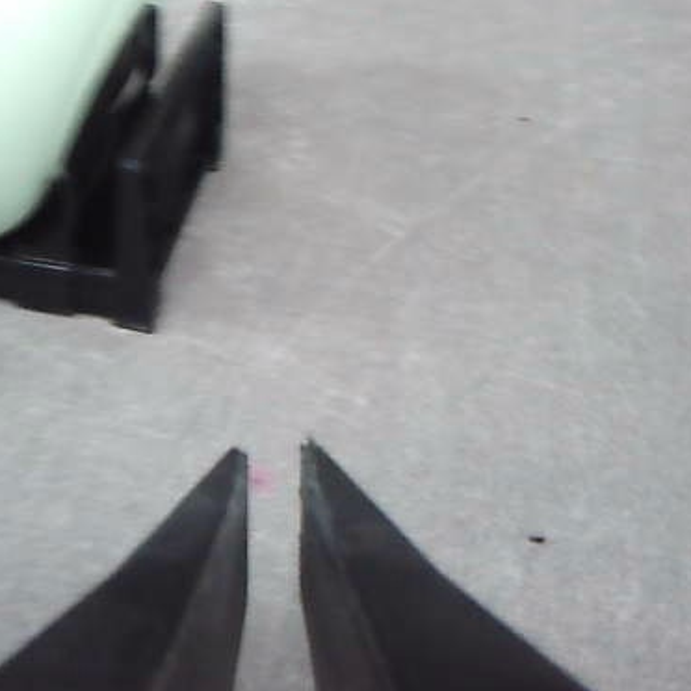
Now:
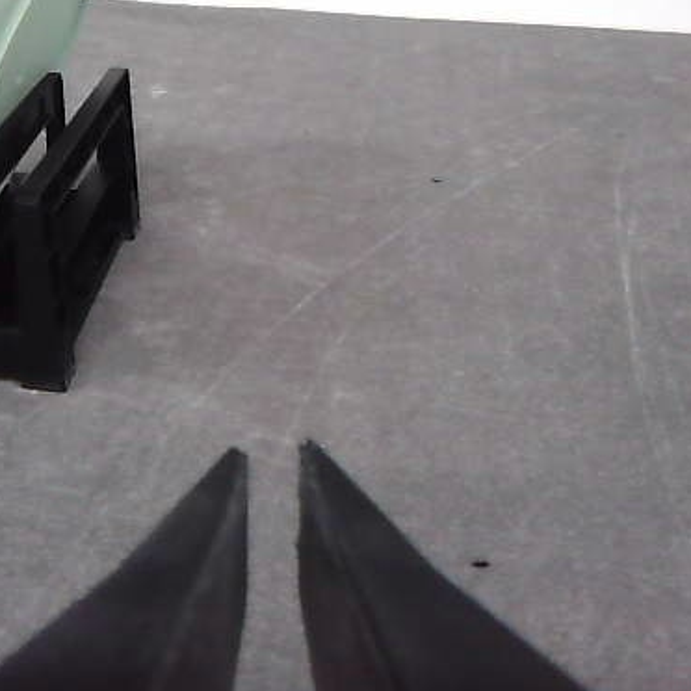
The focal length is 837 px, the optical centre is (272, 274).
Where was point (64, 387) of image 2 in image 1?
[150, 328]
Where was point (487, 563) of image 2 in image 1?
[543, 539]
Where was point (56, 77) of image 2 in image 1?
[152, 8]
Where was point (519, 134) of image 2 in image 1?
[616, 68]
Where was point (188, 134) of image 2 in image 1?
[273, 51]
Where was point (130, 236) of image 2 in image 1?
[215, 168]
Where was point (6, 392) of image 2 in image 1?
[99, 330]
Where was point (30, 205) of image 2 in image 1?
[132, 168]
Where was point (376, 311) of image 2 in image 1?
[453, 266]
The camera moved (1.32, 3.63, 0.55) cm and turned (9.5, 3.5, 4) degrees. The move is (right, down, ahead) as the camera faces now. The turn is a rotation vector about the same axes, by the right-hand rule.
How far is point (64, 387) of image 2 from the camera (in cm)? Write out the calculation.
Match in image 1: (150, 328)
Lens distortion: small
Without the rotation = (150, 328) rotated by (-9.5, -3.5, -4) degrees = (102, 482)
Shift in y = 482 - 387 = 95 px
Pixels from centre = 482 - 274 = 208 px
Depth = (focal length · move down - pixels from centre · move ahead) / shift = (837 · 3.63 - 208 · 0.55) / 95 = (3038.31 - 114.4) / 95 = 2923.91 / 95 = 30.8 cm
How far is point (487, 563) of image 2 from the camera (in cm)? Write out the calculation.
Match in image 1: (543, 539)
Lens distortion: small
Without the rotation = (543, 539) rotated by (-9.5, -3.5, -4) degrees = (527, 675)
Shift in y = 675 - 563 = 112 px
Pixels from centre = 675 - 274 = 401 px
Depth = (focal length · move down - pixels from centre · move ahead) / shift = (837 · 3.63 - 401 · 0.55) / 112 = (3038.31 - 220.55) / 112 = 2817.76 / 112 = 25.2 cm
